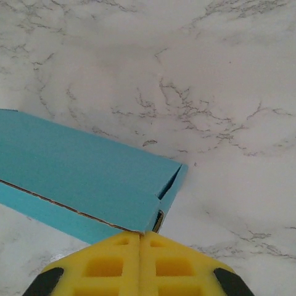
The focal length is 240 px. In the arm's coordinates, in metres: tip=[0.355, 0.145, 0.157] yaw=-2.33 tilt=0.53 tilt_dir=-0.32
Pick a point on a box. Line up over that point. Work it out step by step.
Box: at (58, 166)
Where the gripper would land: (177, 194)
Offset right in the picture ≈ -0.057 m
Offset up in the picture ≈ 0.028 m
Picture right, in the arm's axes = (cos(yaw), sin(yaw)) = (cos(-2.33), sin(-2.33)) = (-0.688, -0.725)
Picture up, in the arm's axes = (-sin(yaw), cos(yaw)) = (0.725, -0.688)
Move = offset right · picture right + offset up · picture up = -0.057 · (-0.688, -0.725) + 0.028 · (0.725, -0.688) = (0.060, 0.022) m
Target = tip + move = (0.355, 0.145) + (0.060, 0.022) = (0.415, 0.167) m
Length of the move = √(0.060² + 0.022²) = 0.064 m
Lined up already (within 0.02 m)? 0.064 ≥ 0.02, so no
